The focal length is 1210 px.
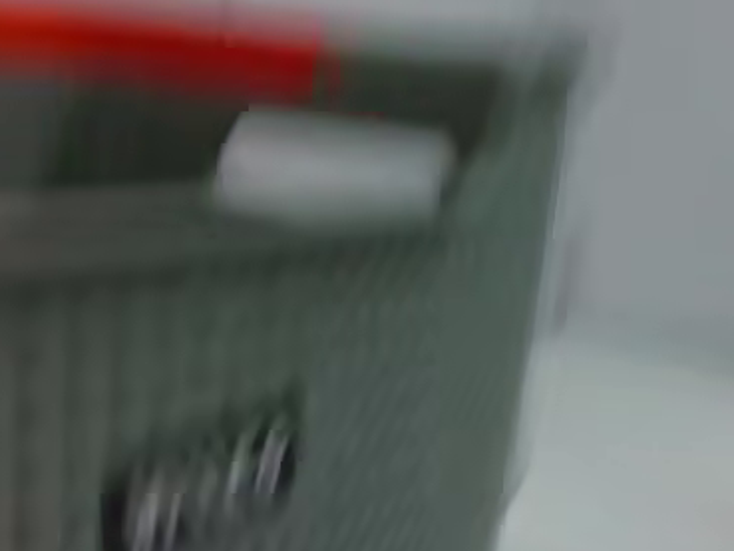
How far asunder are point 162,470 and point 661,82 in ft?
2.28

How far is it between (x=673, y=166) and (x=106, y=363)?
0.70m

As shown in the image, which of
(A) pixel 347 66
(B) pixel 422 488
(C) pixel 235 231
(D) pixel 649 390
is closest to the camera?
(C) pixel 235 231

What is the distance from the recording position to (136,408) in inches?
9.41

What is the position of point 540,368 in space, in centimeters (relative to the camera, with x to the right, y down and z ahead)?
(11.3, 6.1, 78.7)

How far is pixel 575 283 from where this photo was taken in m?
0.93

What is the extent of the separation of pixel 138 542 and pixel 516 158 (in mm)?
149

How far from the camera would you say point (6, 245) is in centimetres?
20.3

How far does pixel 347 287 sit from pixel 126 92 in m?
0.26

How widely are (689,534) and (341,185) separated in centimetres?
27.8

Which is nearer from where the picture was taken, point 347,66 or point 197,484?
point 197,484

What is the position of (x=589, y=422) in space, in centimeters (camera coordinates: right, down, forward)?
(12.7, 8.4, 68.0)

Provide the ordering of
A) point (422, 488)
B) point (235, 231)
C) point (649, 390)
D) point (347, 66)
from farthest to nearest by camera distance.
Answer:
point (649, 390)
point (347, 66)
point (422, 488)
point (235, 231)

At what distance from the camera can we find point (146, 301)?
0.774 ft

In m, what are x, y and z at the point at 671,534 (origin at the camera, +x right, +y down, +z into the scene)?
(0.135, 0.115, 0.528)

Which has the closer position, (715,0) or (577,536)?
(577,536)

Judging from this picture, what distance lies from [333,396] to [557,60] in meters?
0.12

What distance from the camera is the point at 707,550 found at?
51.3 cm

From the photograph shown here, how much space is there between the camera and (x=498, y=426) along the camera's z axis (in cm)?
36.9

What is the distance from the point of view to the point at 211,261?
24.7 centimetres

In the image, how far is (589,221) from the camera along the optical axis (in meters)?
0.91

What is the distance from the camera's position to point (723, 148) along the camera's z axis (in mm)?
849

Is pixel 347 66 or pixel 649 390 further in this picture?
pixel 649 390
